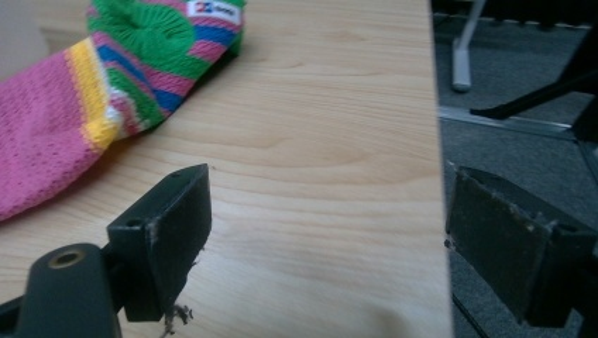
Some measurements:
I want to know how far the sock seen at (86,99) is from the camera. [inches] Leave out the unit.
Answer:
7.4
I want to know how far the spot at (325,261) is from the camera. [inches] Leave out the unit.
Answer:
5.4
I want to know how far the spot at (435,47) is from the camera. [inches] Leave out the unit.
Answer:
65.7
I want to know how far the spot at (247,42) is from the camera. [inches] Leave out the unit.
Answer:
11.5
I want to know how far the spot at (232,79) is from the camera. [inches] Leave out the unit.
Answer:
9.7
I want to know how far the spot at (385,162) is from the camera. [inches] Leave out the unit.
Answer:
7.1
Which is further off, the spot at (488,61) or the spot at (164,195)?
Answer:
spot at (488,61)
